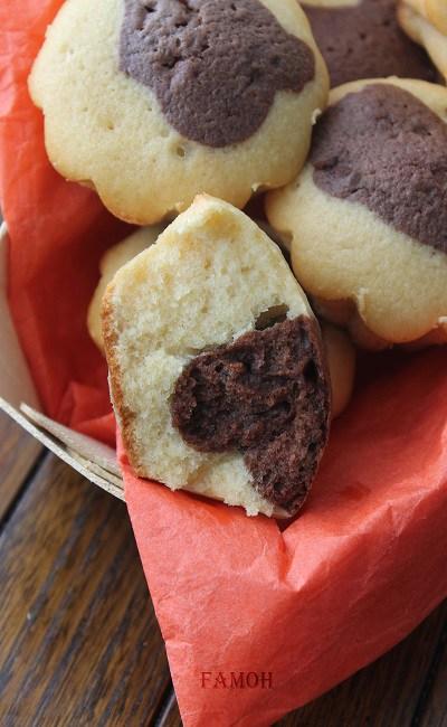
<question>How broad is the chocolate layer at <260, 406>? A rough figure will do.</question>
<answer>~3 centimeters</answer>
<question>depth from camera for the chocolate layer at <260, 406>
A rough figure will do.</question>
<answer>~28 centimeters</answer>
